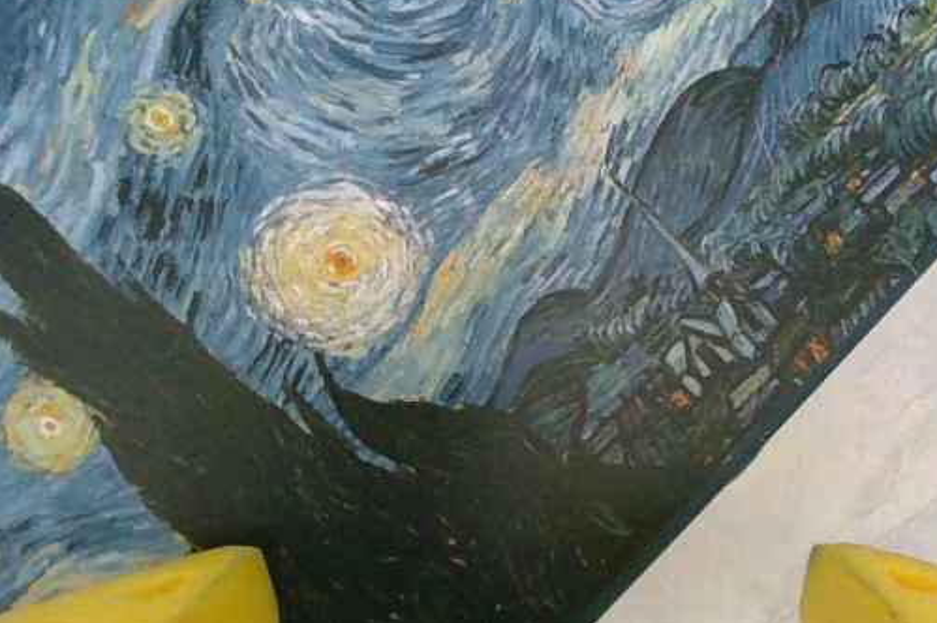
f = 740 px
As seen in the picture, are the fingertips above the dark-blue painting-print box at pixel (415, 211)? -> No.
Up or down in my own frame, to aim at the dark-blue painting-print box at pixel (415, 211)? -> Up.
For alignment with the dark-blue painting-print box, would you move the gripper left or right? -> Left.
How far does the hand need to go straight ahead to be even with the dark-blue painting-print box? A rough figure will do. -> 29 mm.
